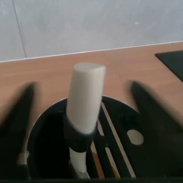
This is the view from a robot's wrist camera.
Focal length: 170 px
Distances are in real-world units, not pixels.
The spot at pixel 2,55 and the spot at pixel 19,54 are 5.8cm apart.
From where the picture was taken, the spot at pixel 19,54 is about 58.0cm away.
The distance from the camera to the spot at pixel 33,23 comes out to 52.7cm.
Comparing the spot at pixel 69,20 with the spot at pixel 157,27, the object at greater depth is the spot at pixel 157,27.
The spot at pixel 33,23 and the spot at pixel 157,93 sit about 44.7cm from each other.
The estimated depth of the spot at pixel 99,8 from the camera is 57.6cm.
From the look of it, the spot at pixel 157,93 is 51.8cm from the camera.
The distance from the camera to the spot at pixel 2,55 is 56.0cm.
